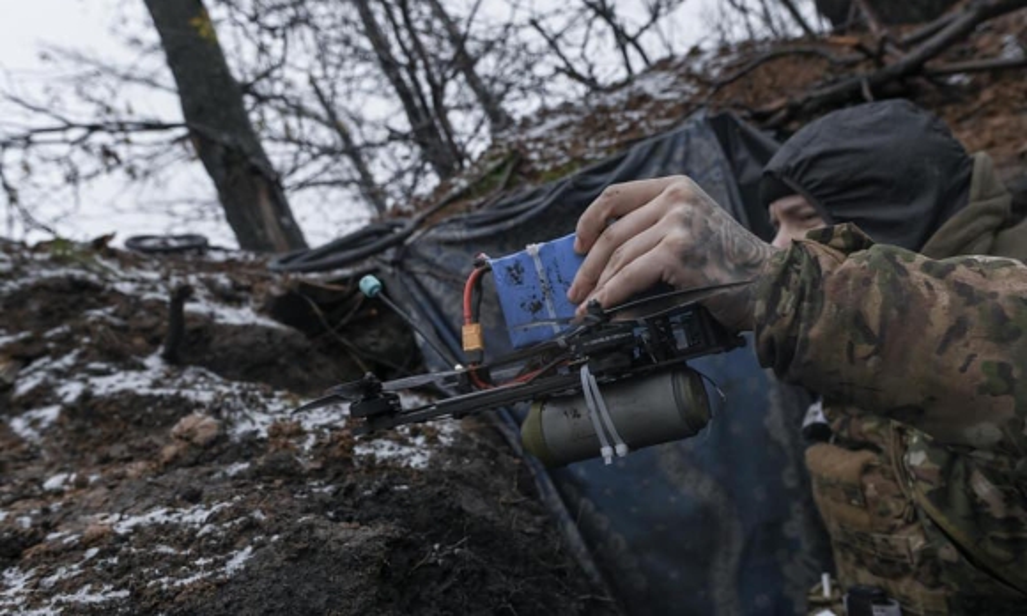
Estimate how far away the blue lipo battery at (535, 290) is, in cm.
129.7
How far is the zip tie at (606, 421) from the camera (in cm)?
116.3
